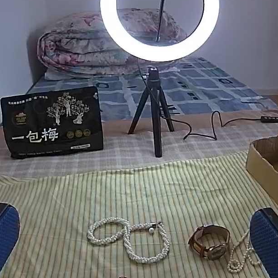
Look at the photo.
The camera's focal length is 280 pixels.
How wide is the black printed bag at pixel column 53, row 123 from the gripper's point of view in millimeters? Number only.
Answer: 147
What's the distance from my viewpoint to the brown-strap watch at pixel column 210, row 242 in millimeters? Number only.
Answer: 391
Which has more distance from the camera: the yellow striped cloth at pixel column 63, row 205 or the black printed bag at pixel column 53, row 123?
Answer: black printed bag
